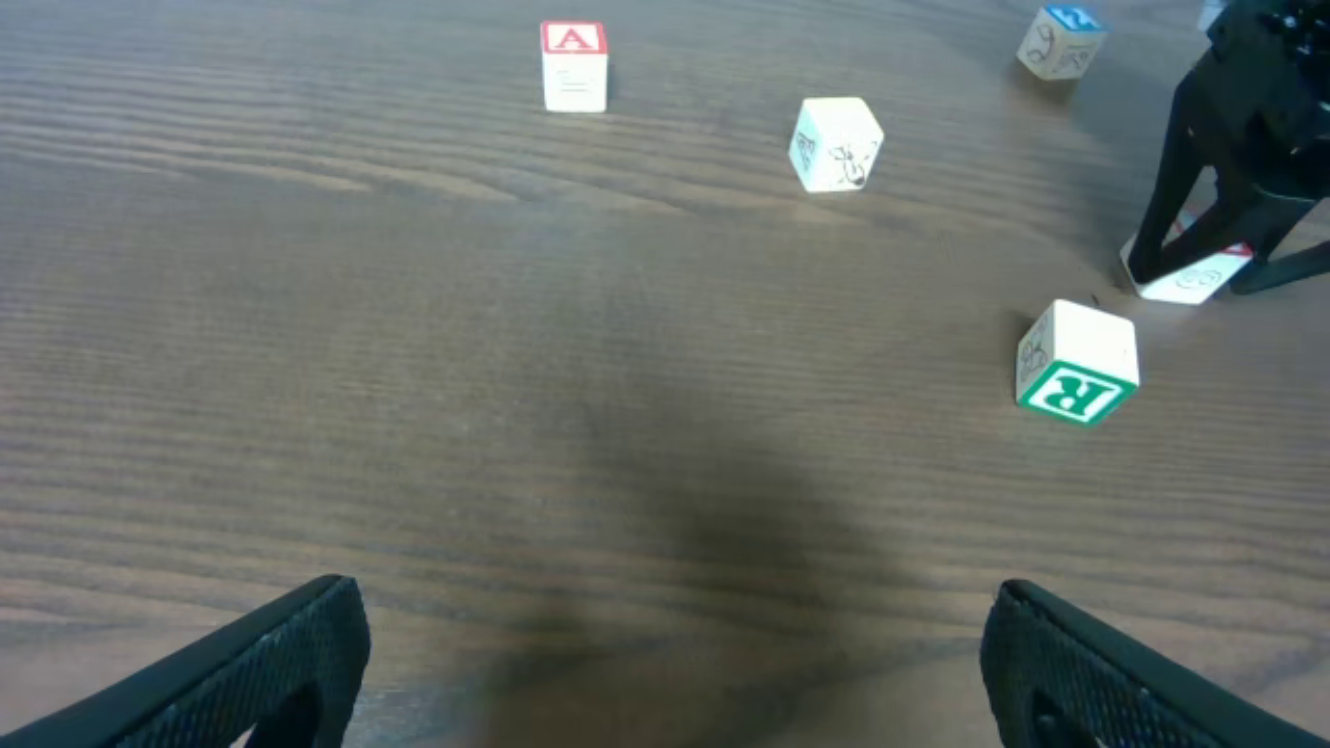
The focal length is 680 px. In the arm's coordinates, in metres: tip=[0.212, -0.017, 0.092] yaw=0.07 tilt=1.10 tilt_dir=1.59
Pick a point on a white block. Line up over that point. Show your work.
White block: pixel (574, 44)
Where the gripper would land: (624, 734)
Offset right in the image ≈ -0.038 m
Offset up in the image ≈ 0.279 m
Image right, in the arm's axes = (cos(yaw), sin(yaw)) = (cos(0.07), sin(0.07)) = (0.998, 0.070)
Image up, in the arm's axes = (-sin(yaw), cos(yaw)) = (-0.070, 0.998)
Move = offset right × image right + offset up × image up = -0.038 × (0.998, 0.070) + 0.279 × (-0.070, 0.998) = (-0.057, 0.276) m
Target = tip + move = (0.212, -0.017) + (-0.057, 0.276) = (0.155, 0.259) m
Length of the move = √((-0.057)² + 0.276²) = 0.282 m
Lined up before moving (within 0.02 m)? 0.282 ≥ 0.02, so no
